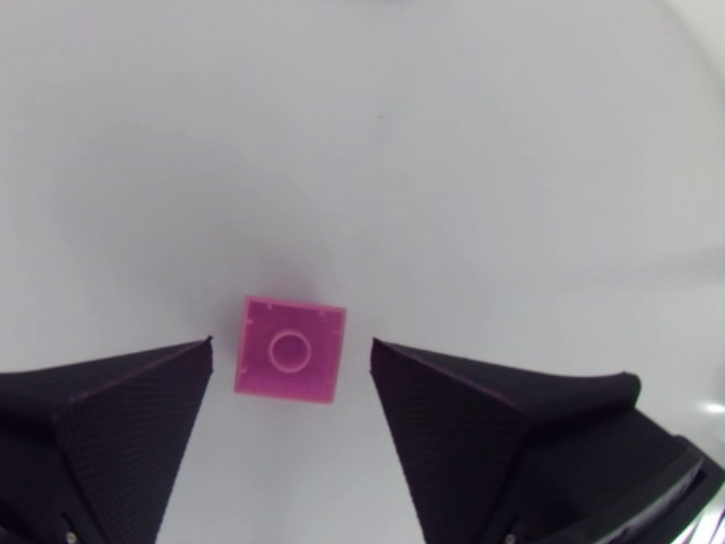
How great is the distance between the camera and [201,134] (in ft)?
0.406

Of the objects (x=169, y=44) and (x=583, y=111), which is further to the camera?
(x=583, y=111)

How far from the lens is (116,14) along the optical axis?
0.115 metres

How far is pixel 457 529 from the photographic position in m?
0.061

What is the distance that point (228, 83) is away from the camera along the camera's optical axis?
0.127 m

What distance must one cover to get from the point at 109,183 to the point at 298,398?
113 millimetres

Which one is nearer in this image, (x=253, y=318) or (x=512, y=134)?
(x=253, y=318)

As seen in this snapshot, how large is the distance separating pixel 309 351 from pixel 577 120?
7.53 inches

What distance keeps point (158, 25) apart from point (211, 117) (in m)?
0.068

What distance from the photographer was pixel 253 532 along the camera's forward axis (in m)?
0.120

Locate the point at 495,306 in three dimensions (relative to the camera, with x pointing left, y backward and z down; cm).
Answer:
(-5.8, -14.6, 1.5)

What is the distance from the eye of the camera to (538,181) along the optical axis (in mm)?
155

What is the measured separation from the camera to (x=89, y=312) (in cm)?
11.0

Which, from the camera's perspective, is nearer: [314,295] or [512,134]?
[314,295]

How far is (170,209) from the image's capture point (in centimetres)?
12.0

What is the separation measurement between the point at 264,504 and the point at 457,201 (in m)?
0.150

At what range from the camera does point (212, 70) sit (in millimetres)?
126

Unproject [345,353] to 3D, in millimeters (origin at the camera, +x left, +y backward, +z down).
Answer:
(6, -132, 31)

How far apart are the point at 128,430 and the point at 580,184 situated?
21.2cm

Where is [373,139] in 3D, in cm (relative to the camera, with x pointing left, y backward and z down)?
(-0.6, -13.8, -5.4)

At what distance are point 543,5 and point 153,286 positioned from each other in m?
0.293
